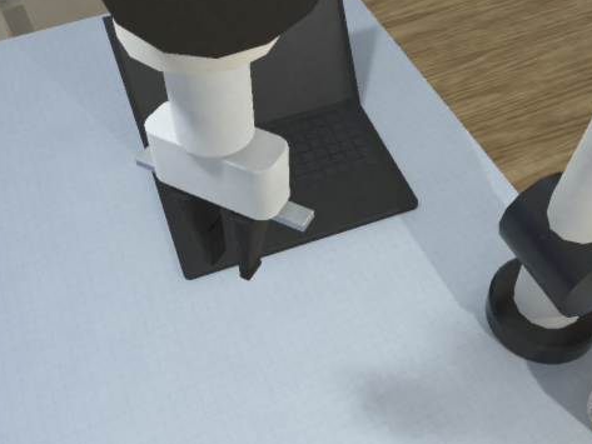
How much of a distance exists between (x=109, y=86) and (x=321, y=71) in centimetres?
33.1

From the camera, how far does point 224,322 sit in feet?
2.703

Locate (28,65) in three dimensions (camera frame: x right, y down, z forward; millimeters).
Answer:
(-413, -242, 1136)

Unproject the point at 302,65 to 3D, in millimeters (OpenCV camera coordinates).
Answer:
(9, -217, 983)

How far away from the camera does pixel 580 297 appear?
65.6cm

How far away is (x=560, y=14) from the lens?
2284mm

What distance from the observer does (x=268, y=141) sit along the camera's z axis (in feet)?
1.286

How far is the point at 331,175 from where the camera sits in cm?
93.8

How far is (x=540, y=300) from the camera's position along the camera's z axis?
28.36 inches

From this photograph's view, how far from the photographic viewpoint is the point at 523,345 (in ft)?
2.446

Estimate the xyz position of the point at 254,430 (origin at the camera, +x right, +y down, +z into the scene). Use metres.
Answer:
(-0.043, 0.218, 0.739)

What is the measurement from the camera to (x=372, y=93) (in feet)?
3.459

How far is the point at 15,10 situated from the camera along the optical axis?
2.265 meters

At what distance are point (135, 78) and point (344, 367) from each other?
46.0 cm
